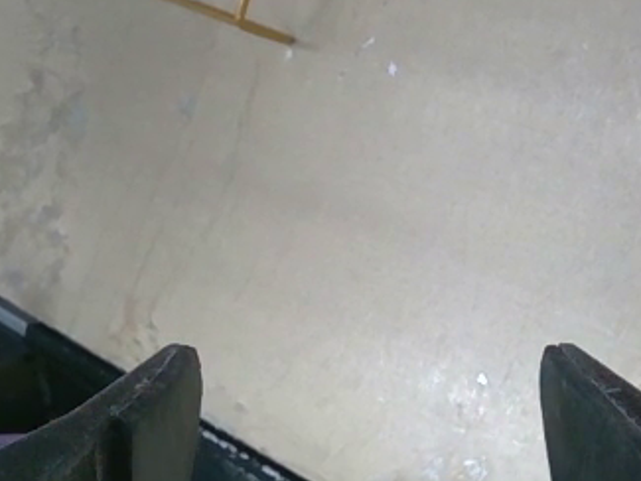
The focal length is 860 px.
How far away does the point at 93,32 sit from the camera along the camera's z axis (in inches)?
23.45

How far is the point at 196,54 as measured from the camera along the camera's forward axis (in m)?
0.535

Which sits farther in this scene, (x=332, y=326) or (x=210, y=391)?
(x=210, y=391)

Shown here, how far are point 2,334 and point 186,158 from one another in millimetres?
222

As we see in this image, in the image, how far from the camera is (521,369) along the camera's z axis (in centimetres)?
40.2

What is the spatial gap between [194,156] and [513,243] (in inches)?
8.70

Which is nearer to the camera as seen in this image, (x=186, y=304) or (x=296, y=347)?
(x=296, y=347)

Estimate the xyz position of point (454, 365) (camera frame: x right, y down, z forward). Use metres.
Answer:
(0.068, 0.063, 0.425)

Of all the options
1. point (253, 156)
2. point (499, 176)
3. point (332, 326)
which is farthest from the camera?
point (253, 156)

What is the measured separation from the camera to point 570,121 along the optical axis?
38.8 centimetres

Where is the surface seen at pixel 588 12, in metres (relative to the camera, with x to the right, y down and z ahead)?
(0.122, -0.103, 0.383)

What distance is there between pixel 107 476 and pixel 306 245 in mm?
384

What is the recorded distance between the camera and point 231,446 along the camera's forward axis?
514 mm

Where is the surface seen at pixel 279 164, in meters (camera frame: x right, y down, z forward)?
(-0.023, -0.043, 0.495)

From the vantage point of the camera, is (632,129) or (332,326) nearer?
(632,129)

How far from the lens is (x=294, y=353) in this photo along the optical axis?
19.21 inches

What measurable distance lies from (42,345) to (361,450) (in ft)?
0.909

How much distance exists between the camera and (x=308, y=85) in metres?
0.481

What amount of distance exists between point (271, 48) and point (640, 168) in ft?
0.743

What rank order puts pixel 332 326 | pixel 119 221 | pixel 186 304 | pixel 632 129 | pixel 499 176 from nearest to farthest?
1. pixel 632 129
2. pixel 499 176
3. pixel 332 326
4. pixel 186 304
5. pixel 119 221

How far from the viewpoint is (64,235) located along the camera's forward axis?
615 millimetres

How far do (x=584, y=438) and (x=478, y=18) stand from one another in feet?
1.092

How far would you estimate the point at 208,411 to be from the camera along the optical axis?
1.738ft
